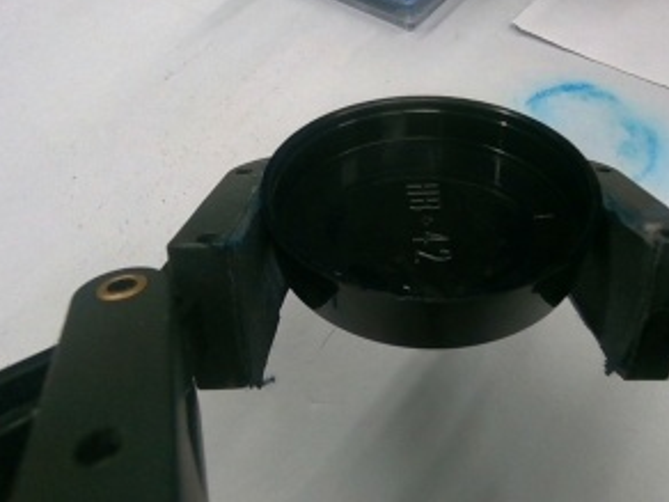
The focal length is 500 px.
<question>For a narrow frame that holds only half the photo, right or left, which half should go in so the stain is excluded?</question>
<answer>Left.</answer>
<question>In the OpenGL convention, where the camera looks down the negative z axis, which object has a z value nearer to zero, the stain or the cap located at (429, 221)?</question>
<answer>The cap.</answer>
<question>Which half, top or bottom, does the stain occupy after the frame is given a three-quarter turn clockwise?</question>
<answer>Top.</answer>
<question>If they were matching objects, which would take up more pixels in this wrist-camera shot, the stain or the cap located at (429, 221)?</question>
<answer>The cap.</answer>
